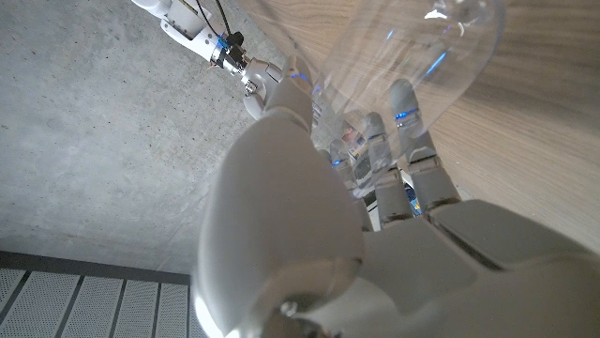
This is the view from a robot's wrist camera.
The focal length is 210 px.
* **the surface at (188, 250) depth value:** 1408 mm
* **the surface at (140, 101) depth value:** 867 mm
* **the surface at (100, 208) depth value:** 1043 mm
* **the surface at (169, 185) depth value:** 1109 mm
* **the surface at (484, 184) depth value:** 243 mm
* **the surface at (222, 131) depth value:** 1059 mm
